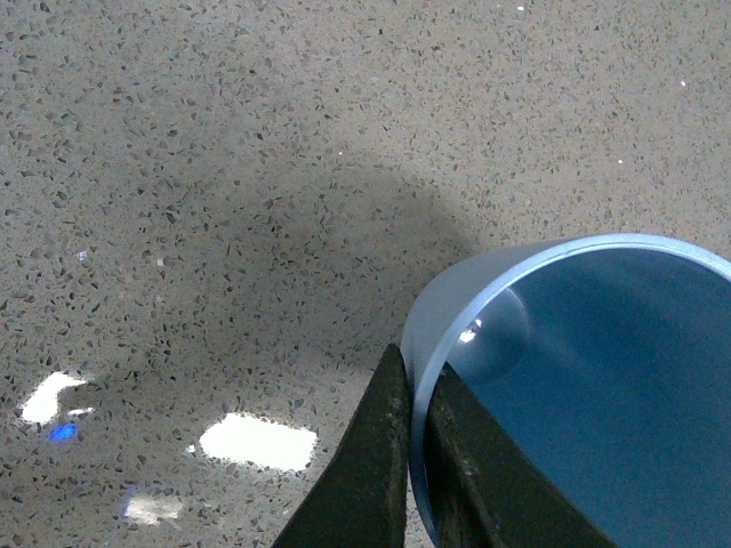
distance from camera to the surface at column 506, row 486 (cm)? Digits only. 6
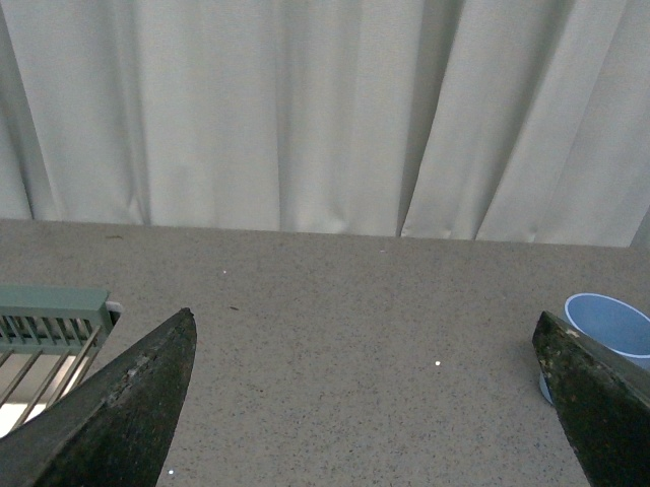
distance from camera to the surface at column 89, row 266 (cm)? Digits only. 56
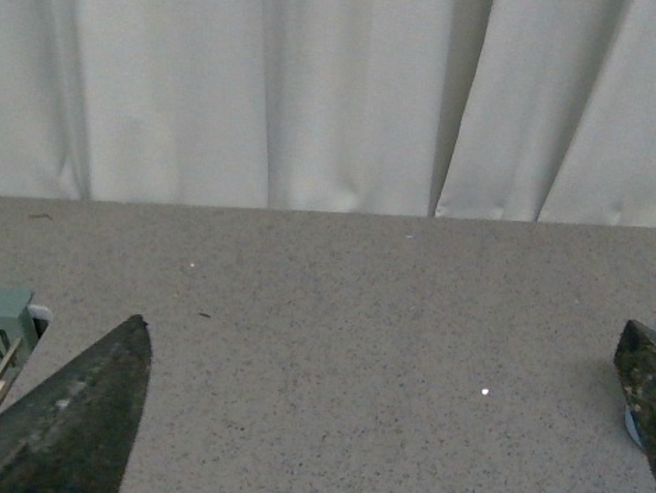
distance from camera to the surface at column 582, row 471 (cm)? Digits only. 40
